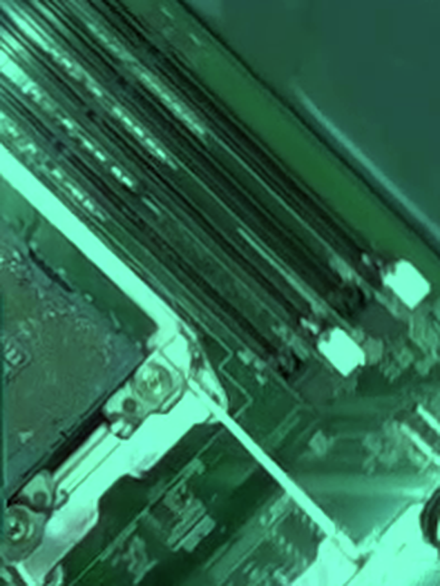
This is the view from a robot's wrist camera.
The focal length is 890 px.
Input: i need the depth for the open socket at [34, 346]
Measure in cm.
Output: Approximately 20.4 cm.
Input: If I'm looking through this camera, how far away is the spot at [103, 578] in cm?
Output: Approximately 20.5 cm.
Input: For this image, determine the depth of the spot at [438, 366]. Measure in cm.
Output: Approximately 20.8 cm.
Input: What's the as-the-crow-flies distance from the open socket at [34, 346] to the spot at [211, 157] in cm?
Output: Approximately 5.9 cm.
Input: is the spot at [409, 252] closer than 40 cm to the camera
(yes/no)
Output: Yes.
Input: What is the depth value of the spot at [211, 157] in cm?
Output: Approximately 20.5 cm.
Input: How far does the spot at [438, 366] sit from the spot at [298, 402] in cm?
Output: Approximately 3.5 cm.
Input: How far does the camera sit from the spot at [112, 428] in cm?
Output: Approximately 20.0 cm.
